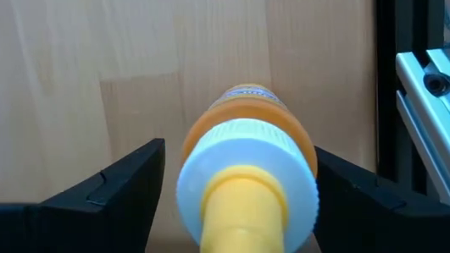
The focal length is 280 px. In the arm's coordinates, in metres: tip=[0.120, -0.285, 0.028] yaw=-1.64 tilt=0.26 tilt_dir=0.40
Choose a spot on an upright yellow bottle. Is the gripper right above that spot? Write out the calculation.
Upright yellow bottle: at (246, 177)
Going straight down, the gripper lands at: (227, 151)
Offset right in the picture: about 0.006 m
Offset up in the picture: about 0.010 m, after correcting for the viewing angle (in raw pixels, the point is below the landing spot)
Picture right, in the arm's axes = (cos(yaw), sin(yaw)) = (cos(-1.64), sin(-1.64)) = (-0.069, -0.998)
Picture up, in the arm's axes = (-sin(yaw), cos(yaw)) = (0.998, -0.069)
Move = offset right * picture right + offset up * picture up = 0.006 * (-0.069, -0.998) + 0.010 * (0.998, -0.069) = (0.010, -0.007) m
Goal = tip + move = (0.120, -0.285) + (0.010, -0.007) = (0.130, -0.292) m
Length of the move = sqrt(0.010^2 + (-0.007)^2) = 0.012 m
Lined up (within 0.02 m)? 0.012 < 0.02, so yes
